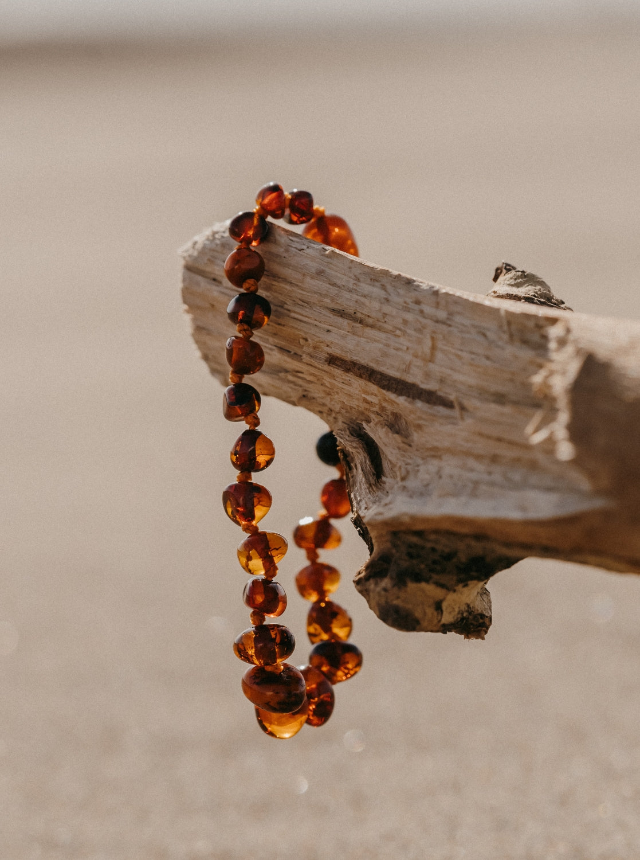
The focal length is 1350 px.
The caramel colored bead near (318, 696) lies at a distance from the amber bead necklace near (252, 500) of about three centimetres.
The amber bead necklace is at a depth of sixteen centimetres.
From the viewpoint of this photo, the dark amber bead near (275, 689) is sixteen centimetres away.
The estimated depth of the caramel colored bead near (318, 696) from the camera is seventeen centimetres.
Looking through the camera, the surface at (466, 313) is about fifteen centimetres away.
The segment joining the surface at (461, 466) and the dark amber bead near (275, 689) has a length of four centimetres.
In the real scene, the surface at (360, 479) and the surface at (575, 399) are separated by three centimetres, point to point.
